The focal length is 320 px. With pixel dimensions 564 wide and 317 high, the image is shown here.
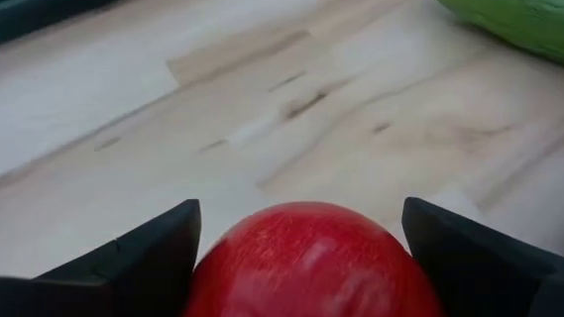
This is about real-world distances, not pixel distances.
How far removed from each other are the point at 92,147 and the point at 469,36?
240 mm

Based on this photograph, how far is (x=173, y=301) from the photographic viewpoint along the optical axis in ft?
0.283

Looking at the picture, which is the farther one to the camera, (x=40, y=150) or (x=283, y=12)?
(x=283, y=12)

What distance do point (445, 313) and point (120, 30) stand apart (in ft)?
0.756

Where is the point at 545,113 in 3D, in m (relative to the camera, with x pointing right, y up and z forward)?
(0.150, 0.026, 0.186)

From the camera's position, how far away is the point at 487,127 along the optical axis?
18.1cm

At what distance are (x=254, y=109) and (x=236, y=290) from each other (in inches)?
4.96

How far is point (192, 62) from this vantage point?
19.7 centimetres

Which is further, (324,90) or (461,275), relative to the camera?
(324,90)

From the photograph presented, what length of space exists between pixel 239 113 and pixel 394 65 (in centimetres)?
9.9

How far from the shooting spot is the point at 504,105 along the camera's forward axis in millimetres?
187

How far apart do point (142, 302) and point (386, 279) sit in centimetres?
5.4

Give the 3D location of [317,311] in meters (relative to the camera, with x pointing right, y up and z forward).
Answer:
(0.007, -0.032, 0.066)

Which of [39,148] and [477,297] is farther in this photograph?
[39,148]

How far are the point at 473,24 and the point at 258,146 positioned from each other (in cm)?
16.8

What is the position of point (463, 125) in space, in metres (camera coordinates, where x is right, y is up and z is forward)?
(0.101, 0.018, 0.181)

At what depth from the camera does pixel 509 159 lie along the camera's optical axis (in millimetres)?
172

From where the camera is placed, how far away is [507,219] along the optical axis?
0.158 meters

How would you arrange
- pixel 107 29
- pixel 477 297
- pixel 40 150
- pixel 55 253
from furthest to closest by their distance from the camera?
pixel 107 29
pixel 40 150
pixel 55 253
pixel 477 297

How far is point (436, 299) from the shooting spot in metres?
0.080

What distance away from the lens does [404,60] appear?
0.201 metres

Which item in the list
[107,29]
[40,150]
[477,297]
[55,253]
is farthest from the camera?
[107,29]

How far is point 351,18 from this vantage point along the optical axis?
0.708ft
